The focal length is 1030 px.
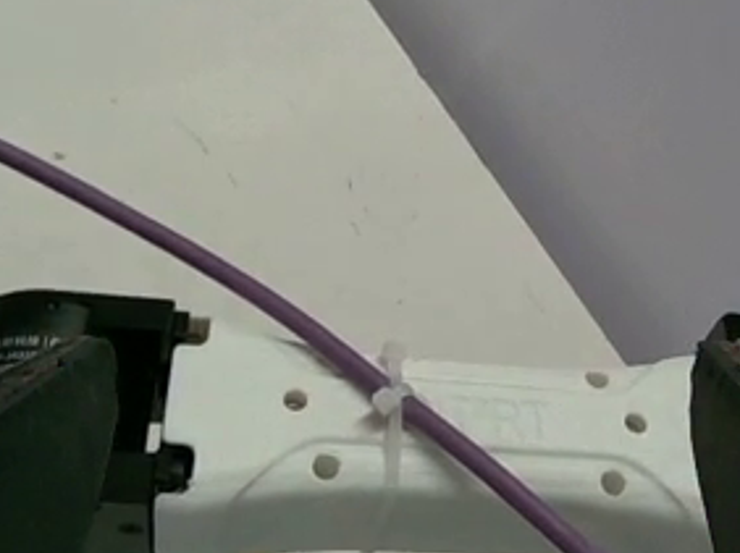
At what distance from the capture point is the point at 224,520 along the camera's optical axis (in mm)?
291

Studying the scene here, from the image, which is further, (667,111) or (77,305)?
(667,111)

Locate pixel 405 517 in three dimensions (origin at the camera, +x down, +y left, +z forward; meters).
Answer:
(0.070, -0.011, 0.303)

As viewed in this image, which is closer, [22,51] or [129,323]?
[129,323]

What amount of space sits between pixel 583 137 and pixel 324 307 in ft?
1.05

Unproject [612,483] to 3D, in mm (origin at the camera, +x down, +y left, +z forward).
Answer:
(62, -73, 307)

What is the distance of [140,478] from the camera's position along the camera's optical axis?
0.28m

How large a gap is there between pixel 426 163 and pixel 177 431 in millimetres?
633

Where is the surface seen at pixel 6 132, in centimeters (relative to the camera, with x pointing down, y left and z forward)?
(-9.5, 23.6, 68.5)

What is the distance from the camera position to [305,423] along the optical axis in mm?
298

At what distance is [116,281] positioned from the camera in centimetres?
66.7

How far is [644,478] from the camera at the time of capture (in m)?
0.30

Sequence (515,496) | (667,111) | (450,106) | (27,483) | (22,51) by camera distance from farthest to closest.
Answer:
(450,106) > (667,111) > (22,51) > (515,496) > (27,483)

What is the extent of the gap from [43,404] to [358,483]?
0.574 ft

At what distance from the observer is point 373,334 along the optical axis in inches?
29.80

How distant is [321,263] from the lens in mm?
768

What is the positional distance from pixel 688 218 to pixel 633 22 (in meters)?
0.17

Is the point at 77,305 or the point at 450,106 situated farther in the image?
the point at 450,106

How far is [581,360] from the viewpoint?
86.4cm

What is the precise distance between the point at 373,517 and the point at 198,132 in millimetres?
521

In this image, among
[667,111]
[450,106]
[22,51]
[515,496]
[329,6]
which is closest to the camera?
[515,496]

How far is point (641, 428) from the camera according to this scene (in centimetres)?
31.8

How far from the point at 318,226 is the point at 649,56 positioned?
320mm
